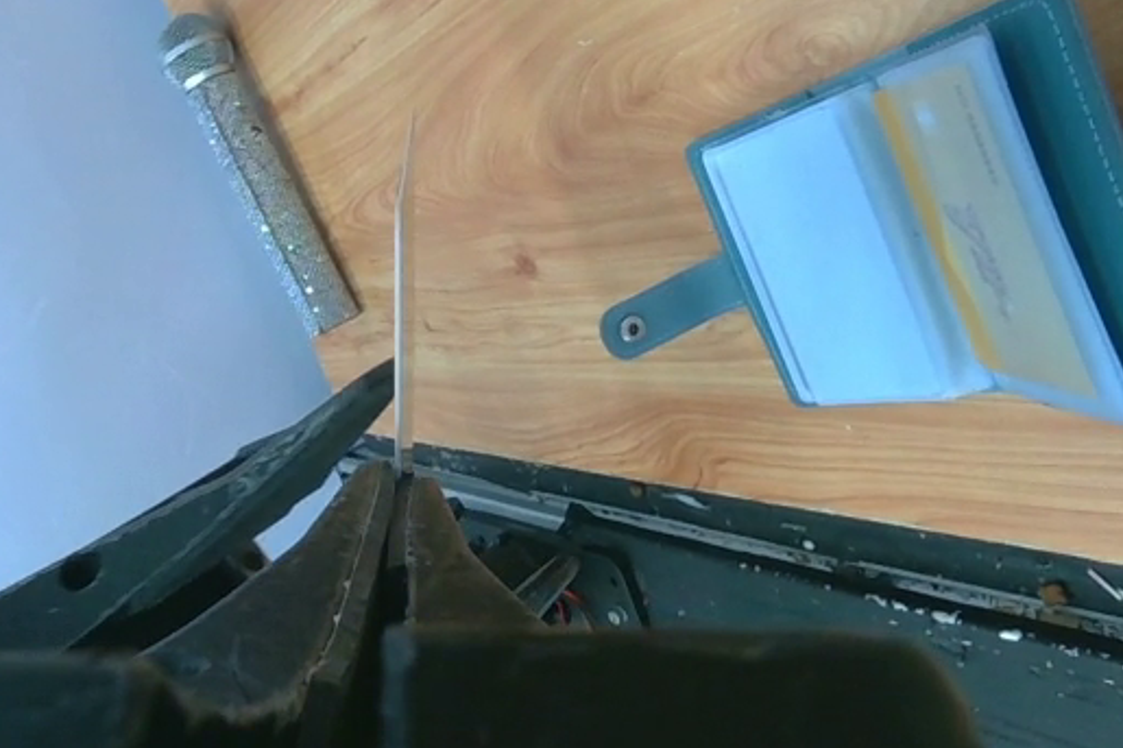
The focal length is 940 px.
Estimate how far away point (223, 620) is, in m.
0.082
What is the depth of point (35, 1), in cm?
72.4
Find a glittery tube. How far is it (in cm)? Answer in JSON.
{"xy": [192, 46], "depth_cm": 61.2}
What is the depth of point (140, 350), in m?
0.763
